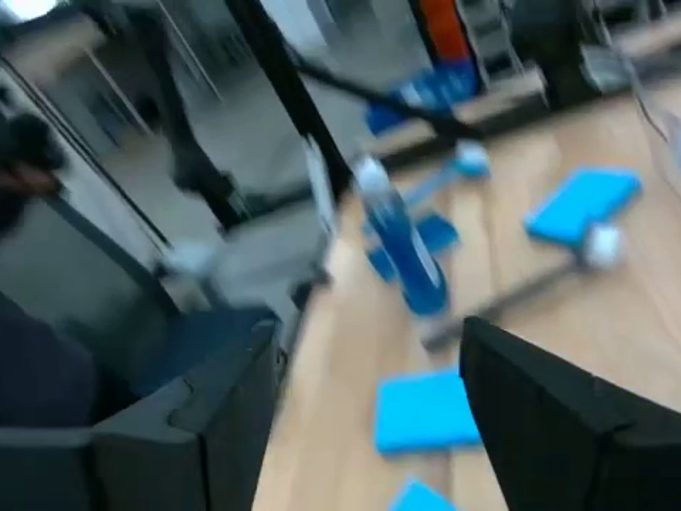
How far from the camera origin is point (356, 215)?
722mm

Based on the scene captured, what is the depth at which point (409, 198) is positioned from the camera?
0.676 m

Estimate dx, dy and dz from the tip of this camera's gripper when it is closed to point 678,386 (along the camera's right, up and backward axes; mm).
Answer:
(224, -70, -209)

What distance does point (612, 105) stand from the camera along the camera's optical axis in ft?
2.036

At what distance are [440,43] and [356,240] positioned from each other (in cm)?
226.6

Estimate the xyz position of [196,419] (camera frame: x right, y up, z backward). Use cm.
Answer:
(-1.9, -2.2, -6.0)

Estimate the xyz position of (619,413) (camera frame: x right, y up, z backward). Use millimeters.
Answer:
(38, -22, -64)

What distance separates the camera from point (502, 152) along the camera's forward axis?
66.0 centimetres

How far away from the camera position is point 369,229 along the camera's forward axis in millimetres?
664

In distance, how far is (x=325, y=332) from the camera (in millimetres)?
536

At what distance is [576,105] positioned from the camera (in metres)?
0.647

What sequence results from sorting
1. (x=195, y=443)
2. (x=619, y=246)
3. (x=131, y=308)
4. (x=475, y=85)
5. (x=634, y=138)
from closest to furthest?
(x=195, y=443), (x=619, y=246), (x=634, y=138), (x=131, y=308), (x=475, y=85)

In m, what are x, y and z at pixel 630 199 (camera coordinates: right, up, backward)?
(0.293, 0.057, -0.473)

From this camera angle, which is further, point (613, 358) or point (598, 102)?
point (598, 102)

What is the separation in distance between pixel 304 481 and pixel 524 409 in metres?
0.363

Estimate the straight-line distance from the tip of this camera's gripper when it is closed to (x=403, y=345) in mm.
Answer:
366

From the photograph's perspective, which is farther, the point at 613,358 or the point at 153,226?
the point at 153,226

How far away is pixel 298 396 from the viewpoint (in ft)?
1.560

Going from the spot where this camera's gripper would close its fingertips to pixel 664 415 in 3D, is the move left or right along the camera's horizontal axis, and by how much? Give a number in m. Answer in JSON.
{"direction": "right", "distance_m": 0.038}

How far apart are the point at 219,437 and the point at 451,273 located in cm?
47.1

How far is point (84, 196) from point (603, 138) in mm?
2507

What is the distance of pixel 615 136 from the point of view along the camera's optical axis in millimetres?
566

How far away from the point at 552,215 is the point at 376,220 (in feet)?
0.640

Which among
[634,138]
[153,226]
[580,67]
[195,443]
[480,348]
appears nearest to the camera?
[195,443]

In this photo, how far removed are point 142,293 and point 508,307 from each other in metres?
1.183

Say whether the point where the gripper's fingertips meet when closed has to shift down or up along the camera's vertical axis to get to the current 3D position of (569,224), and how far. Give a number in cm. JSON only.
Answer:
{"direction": "up", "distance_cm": 4.9}

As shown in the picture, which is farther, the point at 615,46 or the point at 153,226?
the point at 153,226
